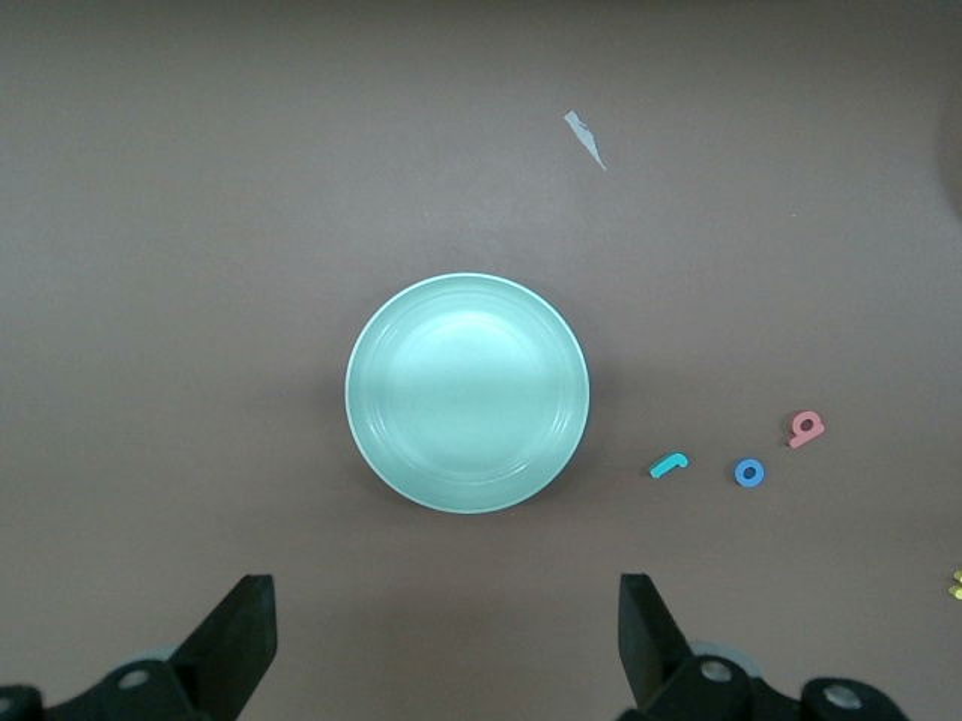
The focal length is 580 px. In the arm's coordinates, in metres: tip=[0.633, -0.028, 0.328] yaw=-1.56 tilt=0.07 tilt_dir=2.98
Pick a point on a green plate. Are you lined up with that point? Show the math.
Green plate: pixel (466, 389)
Spot straight below the gripper: (478, 380)
Gap right in the picture ≈ -0.010 m
Gap up in the picture ≈ -0.008 m
Picture right, in the arm's axes = (cos(yaw), sin(yaw)) = (cos(-1.56), sin(-1.56)) = (0.011, -1.000)
Picture up, in the arm's axes = (-sin(yaw), cos(yaw)) = (1.000, 0.011)
Move = gap right × picture right + gap up × picture up = -0.010 × (0.011, -1.000) + (-0.008) × (1.000, 0.011) = (-0.008, 0.010) m
Goal = tip + move = (0.633, -0.028) + (-0.008, 0.010) = (0.625, -0.018) m
Length of the move = √((-0.008)² + 0.010²) = 0.013 m
Lined up (within 0.02 m)? 0.013 < 0.02, so yes
